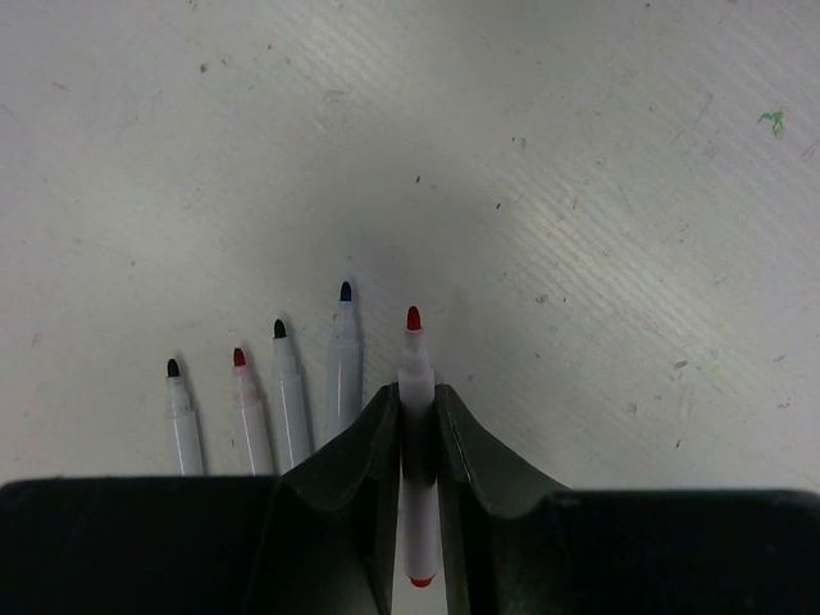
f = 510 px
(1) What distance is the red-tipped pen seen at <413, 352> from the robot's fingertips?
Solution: ~0.8cm
